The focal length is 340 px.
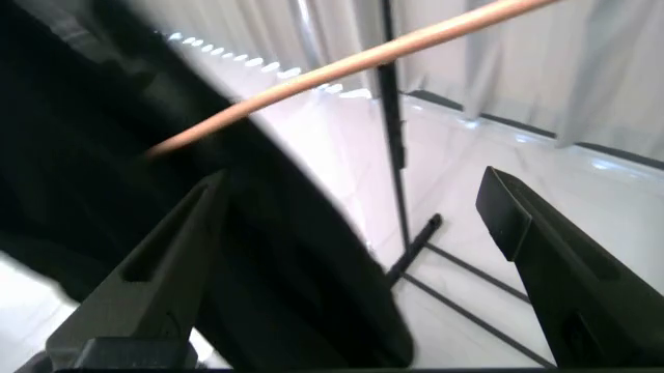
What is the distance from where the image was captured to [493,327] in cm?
100.4

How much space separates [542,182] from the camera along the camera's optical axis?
1.291 metres

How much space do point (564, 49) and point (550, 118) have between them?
0.299 meters

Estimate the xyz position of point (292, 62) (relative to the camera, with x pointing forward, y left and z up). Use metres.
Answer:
(2.198, 0.249, 0.813)

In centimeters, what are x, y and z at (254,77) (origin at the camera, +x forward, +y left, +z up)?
(236.3, 53.1, 77.2)

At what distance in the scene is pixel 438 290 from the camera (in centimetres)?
111.4

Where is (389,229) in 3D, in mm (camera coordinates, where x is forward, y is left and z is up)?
(1317, -232, -167)

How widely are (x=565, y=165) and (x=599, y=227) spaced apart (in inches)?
11.61

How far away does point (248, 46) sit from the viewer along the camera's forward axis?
241.6 cm

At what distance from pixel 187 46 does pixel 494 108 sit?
104.93 inches

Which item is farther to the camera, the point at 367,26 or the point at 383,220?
the point at 367,26

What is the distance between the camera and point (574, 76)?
120.7 centimetres

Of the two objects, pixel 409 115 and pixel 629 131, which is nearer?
pixel 629 131

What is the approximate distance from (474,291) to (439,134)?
0.780 meters

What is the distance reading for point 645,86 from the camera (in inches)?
43.67

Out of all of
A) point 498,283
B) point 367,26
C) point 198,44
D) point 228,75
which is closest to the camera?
point 498,283

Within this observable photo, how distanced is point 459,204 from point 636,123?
26.60 inches

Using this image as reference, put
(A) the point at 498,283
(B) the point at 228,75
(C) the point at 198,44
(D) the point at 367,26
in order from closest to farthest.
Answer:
(A) the point at 498,283, (D) the point at 367,26, (B) the point at 228,75, (C) the point at 198,44

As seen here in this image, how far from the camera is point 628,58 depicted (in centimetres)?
108.9

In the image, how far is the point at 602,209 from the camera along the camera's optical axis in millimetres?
1162

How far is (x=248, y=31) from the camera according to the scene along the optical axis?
7.492 feet

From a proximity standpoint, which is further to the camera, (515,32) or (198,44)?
(198,44)

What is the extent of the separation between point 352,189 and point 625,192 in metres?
1.004
